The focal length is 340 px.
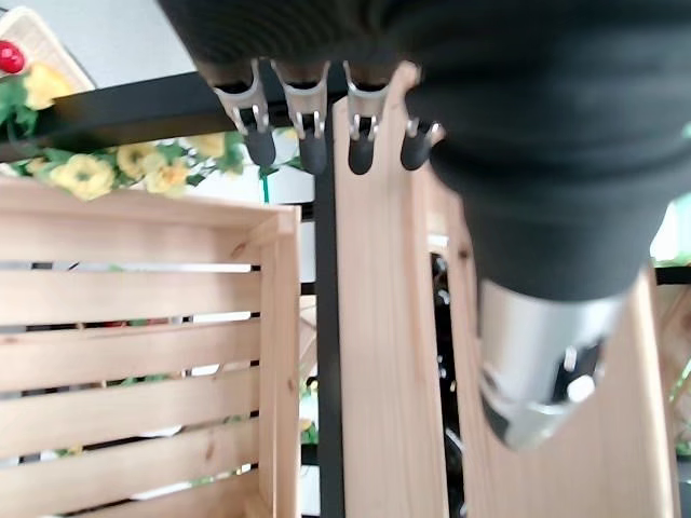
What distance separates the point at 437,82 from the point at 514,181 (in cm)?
2.1

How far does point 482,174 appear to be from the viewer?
0.199 ft

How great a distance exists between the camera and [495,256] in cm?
7.0

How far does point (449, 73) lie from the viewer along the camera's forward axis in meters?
0.055

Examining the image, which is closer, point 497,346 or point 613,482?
point 497,346

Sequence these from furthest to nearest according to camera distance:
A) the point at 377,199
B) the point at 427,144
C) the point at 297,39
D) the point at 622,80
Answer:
the point at 377,199
the point at 427,144
the point at 297,39
the point at 622,80

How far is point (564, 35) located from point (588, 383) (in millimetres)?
77

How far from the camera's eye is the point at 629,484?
15.7 centimetres

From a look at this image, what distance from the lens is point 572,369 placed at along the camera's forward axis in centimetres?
7.9

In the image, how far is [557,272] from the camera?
0.065 meters

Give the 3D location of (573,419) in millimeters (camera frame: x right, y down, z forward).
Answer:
(106, 68, 163)

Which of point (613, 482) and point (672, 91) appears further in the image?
point (613, 482)

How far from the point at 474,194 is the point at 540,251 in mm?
16

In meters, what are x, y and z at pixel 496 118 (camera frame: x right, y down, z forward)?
(0.022, -0.025, 0.052)

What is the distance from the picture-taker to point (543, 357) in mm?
78

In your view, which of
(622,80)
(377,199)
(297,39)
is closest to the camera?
(622,80)

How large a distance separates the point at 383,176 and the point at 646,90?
170 mm

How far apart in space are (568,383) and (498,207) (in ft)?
0.163

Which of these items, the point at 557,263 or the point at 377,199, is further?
the point at 377,199

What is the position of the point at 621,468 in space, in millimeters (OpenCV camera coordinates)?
(126, 89, 158)

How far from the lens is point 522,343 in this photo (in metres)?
0.078

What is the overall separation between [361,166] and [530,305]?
11.6 centimetres

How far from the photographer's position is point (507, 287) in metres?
0.073
